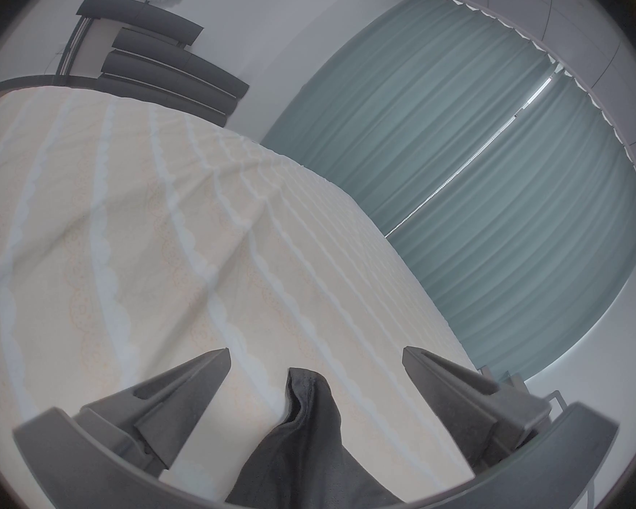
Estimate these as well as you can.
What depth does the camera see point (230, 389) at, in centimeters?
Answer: 9.9 centimeters
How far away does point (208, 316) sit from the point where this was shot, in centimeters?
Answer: 12.3 centimeters
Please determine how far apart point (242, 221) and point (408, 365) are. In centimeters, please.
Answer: 22.1 centimeters
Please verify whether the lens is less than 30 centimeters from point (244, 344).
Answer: Yep
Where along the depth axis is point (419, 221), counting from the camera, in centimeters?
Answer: 122.4 centimeters
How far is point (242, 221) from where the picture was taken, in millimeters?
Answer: 222 millimeters
